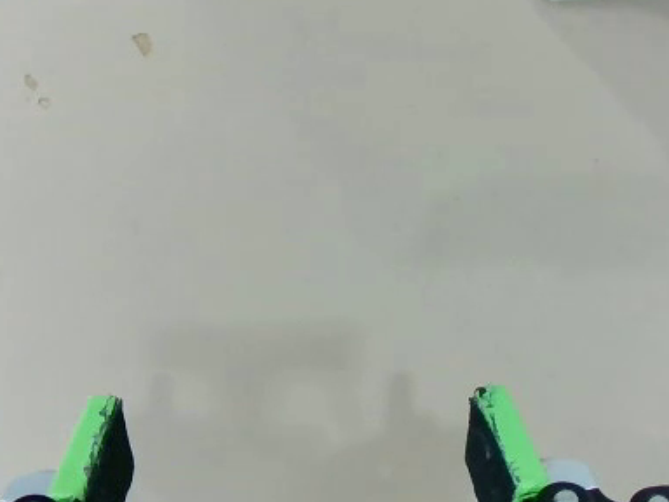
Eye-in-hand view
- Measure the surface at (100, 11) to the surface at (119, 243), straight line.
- about 4.6 in
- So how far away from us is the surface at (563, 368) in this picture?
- about 9.7 in
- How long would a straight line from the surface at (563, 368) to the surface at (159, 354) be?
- about 6.7 in
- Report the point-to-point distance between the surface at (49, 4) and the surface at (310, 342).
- about 8.5 in
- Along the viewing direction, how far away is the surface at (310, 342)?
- about 10.1 in
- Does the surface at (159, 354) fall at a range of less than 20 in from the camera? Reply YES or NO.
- YES
